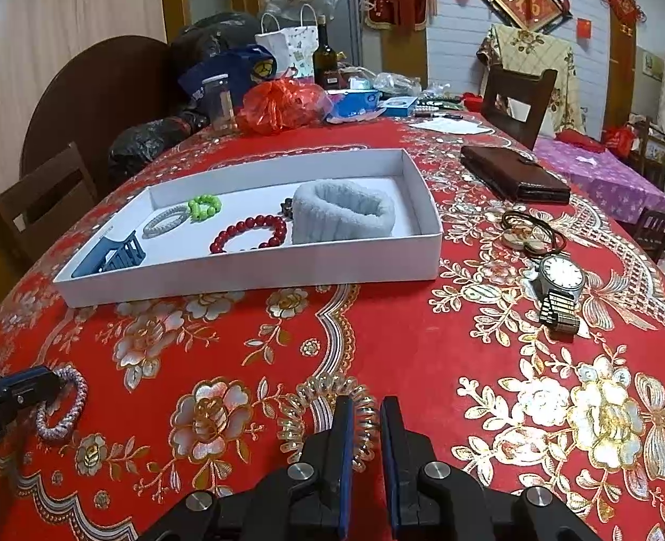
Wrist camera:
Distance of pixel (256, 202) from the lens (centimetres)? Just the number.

35.2

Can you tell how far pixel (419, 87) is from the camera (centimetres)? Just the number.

94.9

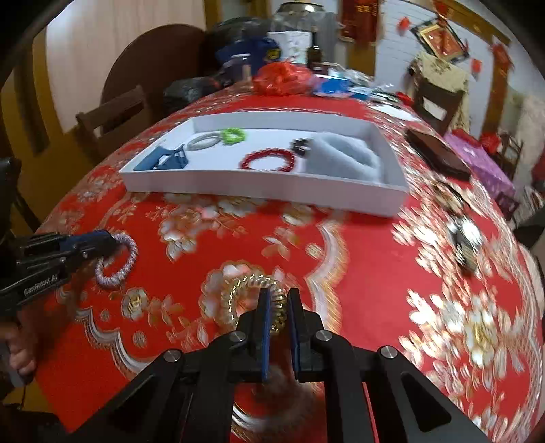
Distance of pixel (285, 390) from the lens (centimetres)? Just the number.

9.4

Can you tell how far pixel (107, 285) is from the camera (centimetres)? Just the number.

13.9

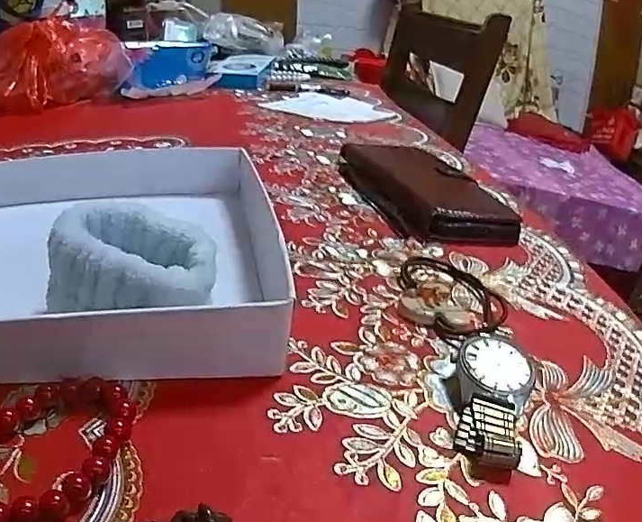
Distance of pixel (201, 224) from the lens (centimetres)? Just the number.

33.7

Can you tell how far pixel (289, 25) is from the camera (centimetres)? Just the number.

269.2

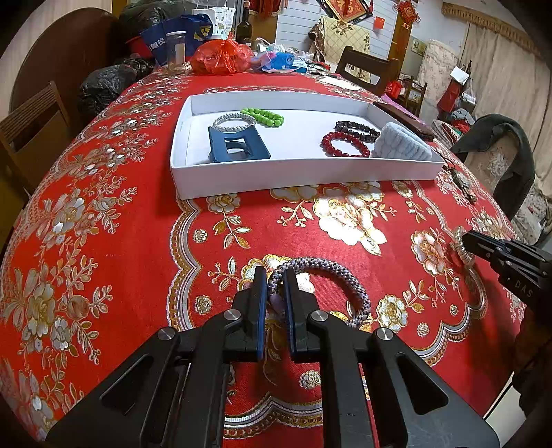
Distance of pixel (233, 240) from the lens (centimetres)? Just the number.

14.9

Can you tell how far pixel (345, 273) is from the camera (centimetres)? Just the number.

13.2

